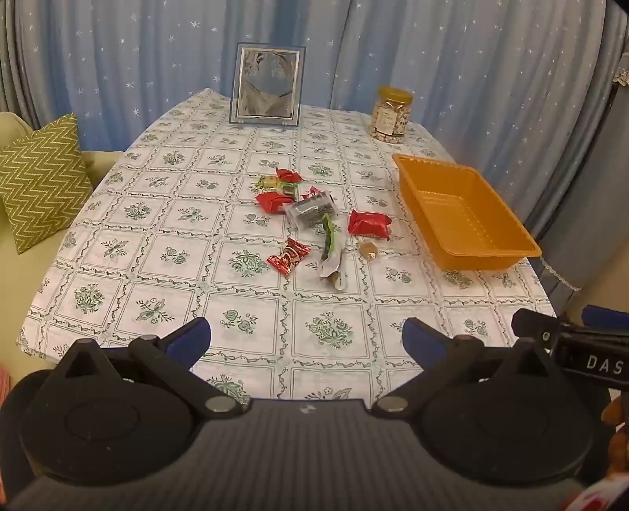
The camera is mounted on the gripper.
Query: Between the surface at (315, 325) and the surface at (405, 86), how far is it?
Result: 895 mm
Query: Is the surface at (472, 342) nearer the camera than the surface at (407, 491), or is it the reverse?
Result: the surface at (407, 491)
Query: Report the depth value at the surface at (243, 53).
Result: 598 mm
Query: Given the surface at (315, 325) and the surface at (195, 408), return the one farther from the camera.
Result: the surface at (315, 325)
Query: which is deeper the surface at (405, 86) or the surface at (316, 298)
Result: the surface at (405, 86)
